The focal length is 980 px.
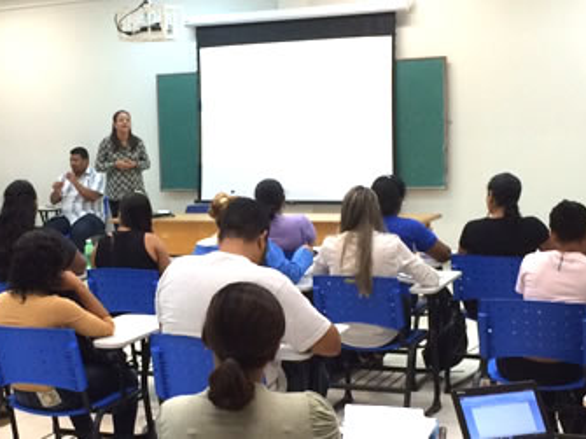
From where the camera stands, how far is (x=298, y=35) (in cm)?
915

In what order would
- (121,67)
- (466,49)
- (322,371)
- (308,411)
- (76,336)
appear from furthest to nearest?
(121,67) > (466,49) > (322,371) > (76,336) > (308,411)

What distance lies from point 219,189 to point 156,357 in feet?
20.5

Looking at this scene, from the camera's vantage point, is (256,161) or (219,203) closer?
(219,203)

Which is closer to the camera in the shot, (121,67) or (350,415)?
(350,415)

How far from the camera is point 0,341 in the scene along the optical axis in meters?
3.65

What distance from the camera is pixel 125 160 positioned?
926cm

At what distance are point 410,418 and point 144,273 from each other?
2.52 meters

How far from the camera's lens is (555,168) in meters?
8.74

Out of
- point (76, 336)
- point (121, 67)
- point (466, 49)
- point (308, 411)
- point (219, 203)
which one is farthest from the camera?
point (121, 67)

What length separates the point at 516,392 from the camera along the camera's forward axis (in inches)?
93.5

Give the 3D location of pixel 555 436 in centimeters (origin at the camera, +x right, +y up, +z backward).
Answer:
(60, -50, -233)

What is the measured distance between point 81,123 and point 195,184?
5.52 ft

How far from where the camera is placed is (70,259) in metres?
4.35

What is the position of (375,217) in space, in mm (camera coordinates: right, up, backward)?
(387, 8, -4732)

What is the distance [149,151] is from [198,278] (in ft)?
23.8

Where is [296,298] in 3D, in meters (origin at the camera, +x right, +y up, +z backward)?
(0.01, -0.26, -3.19)

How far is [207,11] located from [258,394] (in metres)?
8.39

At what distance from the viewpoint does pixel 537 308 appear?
402 cm

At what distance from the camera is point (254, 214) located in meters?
3.61

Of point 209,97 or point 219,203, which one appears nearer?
point 219,203

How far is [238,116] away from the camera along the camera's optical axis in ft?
31.3

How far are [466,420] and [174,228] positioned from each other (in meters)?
6.56
